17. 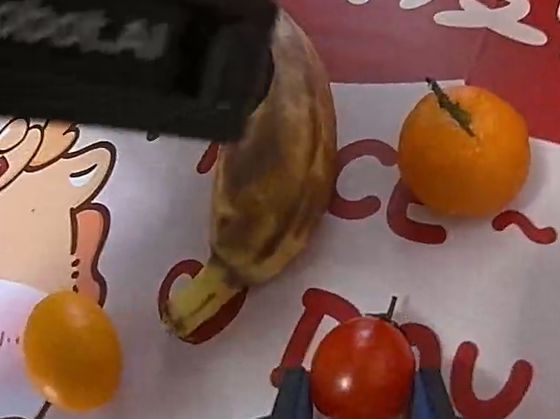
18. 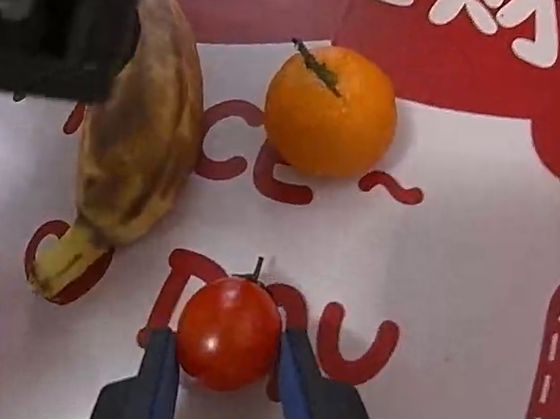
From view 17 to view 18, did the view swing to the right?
yes
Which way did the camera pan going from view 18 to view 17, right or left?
left
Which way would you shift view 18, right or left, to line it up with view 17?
right
